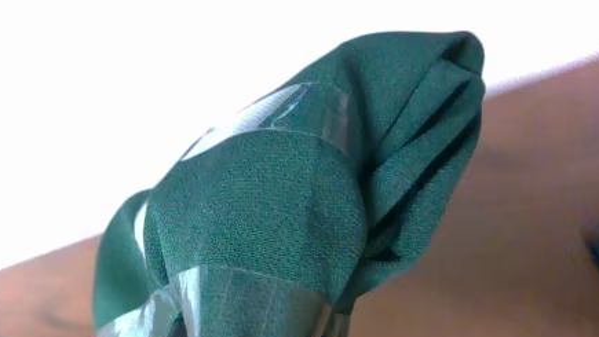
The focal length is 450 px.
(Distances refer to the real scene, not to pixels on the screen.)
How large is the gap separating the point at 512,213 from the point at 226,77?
25.7 cm

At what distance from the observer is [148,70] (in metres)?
0.384

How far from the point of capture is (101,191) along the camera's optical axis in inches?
19.47

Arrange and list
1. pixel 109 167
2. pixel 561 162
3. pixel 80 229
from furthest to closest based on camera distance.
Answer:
1. pixel 80 229
2. pixel 109 167
3. pixel 561 162

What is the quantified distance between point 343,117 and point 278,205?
0.021 metres

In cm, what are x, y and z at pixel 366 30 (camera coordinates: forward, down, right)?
(37.4, -11.1, 5.3)

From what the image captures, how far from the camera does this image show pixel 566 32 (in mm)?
391

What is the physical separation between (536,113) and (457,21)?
0.108 m

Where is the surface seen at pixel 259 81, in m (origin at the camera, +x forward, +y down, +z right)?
(0.401, -0.077, -0.037)

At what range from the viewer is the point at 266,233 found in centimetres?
7.1

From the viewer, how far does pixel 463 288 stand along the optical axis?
1.107ft

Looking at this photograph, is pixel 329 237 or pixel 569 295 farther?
pixel 569 295

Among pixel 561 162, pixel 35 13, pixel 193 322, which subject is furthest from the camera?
pixel 561 162

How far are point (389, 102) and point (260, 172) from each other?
2.9 centimetres

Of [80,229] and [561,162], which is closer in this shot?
[561,162]

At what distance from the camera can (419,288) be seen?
0.350 metres

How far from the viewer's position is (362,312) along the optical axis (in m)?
0.355

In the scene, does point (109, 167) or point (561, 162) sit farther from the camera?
point (109, 167)

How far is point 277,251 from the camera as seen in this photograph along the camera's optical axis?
6.9 centimetres

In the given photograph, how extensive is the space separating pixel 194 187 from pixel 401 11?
324mm

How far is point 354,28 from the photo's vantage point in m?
0.371

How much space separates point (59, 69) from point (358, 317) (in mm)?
330

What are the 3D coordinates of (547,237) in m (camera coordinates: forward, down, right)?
(0.336, 0.050, 0.176)
